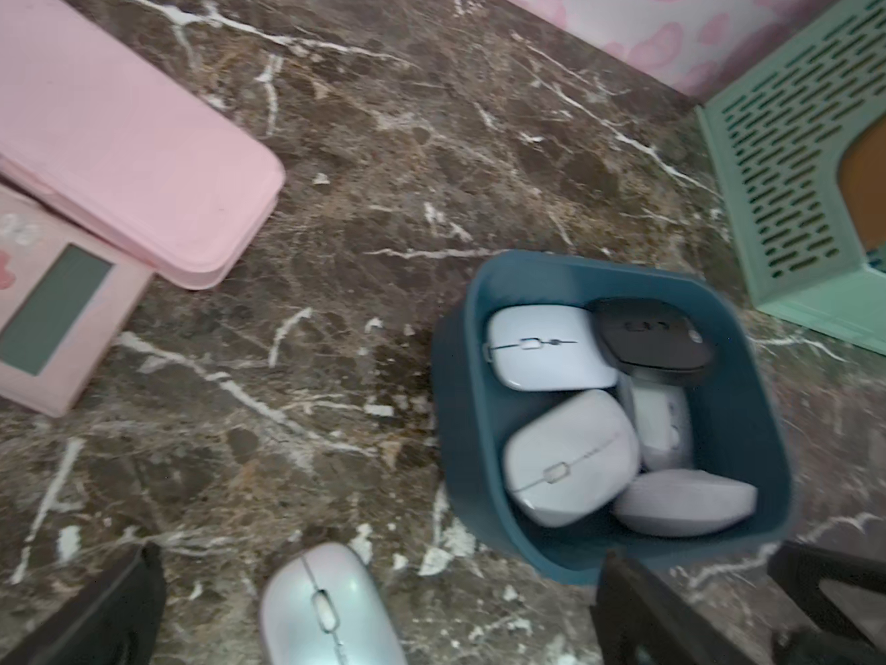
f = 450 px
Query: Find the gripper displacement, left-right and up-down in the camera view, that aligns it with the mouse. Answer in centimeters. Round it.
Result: You'd go 2 cm to the left and 12 cm down.
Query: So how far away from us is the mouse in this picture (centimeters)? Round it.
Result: It's about 20 cm away.
